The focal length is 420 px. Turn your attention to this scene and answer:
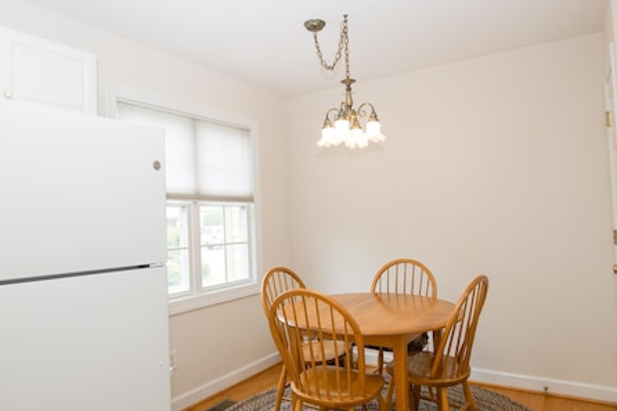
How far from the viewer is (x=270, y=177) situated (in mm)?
3846

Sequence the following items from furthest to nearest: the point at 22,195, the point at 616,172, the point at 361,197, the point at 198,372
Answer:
the point at 361,197, the point at 198,372, the point at 616,172, the point at 22,195

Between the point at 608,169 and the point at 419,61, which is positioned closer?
the point at 608,169

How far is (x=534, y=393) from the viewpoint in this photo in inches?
113

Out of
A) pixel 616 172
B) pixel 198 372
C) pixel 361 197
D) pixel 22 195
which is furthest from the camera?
pixel 361 197

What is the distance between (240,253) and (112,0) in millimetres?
2037

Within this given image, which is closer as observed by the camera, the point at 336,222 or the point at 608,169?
the point at 608,169

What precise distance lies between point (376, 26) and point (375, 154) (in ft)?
3.85

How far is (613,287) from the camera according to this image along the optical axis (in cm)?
271

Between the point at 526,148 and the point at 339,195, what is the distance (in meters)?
1.53

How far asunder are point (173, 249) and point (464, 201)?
2.21 metres

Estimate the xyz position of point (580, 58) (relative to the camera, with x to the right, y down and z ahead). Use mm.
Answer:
(1828, -980, 2856)

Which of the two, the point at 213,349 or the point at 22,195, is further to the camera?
the point at 213,349

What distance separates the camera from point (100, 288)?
1504mm

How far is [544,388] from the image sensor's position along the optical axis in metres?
2.87

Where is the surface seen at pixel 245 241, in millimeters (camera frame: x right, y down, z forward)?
(-547, 318, 3634)

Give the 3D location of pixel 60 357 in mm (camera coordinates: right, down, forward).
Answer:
(-829, 510, 1382)

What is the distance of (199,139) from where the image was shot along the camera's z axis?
3.24 m

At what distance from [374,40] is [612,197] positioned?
186 cm

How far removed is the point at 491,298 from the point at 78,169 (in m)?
2.82

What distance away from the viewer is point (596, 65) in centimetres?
281

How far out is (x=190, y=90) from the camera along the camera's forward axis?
3.16m

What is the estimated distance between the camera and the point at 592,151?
2.81 meters
